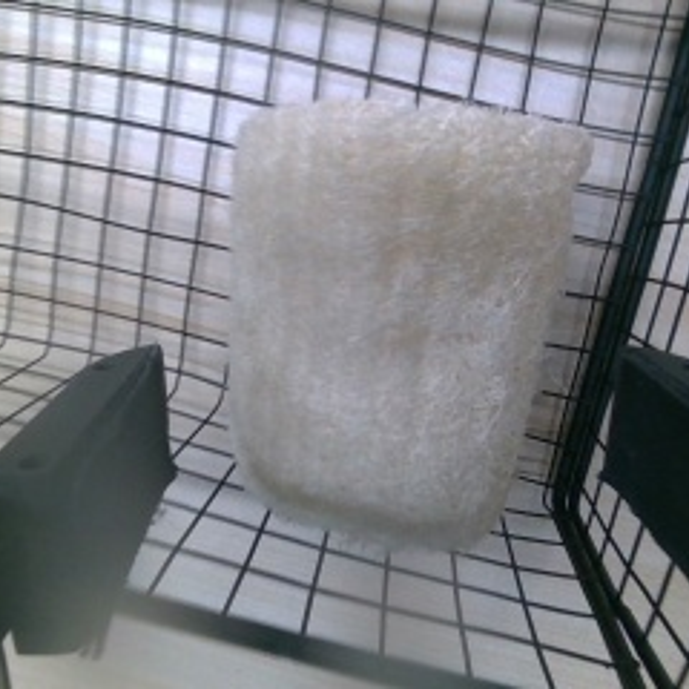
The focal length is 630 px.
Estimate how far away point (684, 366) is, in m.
0.088
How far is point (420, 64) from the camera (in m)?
0.152
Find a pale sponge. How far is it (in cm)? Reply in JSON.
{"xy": [403, 202], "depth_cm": 9.5}
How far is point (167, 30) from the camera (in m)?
0.160
